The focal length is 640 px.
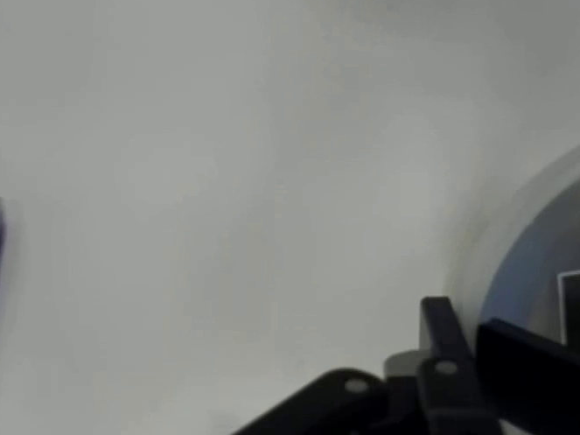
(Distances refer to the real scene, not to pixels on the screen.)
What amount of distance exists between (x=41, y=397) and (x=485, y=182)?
0.230 meters

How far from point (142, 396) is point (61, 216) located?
0.090 metres

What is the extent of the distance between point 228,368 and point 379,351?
70 millimetres

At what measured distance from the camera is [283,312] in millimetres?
285

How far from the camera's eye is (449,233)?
0.266 m

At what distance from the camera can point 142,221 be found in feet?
0.959

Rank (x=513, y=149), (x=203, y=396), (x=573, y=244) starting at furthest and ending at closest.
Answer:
(x=203, y=396), (x=513, y=149), (x=573, y=244)

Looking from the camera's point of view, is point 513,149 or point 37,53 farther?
point 37,53

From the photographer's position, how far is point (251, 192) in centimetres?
28.0

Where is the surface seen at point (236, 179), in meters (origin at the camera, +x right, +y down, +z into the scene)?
(-0.022, -0.016, 0.281)

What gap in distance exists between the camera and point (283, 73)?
270mm

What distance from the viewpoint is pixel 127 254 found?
11.65 inches

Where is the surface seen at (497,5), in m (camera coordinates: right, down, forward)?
(0.081, -0.082, 0.249)

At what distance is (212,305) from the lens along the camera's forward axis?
0.956ft

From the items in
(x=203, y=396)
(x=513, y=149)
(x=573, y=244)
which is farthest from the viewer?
(x=203, y=396)

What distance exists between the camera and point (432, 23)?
0.837 feet

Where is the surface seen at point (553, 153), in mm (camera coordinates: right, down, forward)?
(106, -26, 252)

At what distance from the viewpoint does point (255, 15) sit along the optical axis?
10.59 inches

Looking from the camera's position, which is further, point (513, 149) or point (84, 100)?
point (84, 100)

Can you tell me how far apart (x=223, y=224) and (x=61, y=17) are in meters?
0.109

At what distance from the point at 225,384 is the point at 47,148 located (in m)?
0.131

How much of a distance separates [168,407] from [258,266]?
82 mm
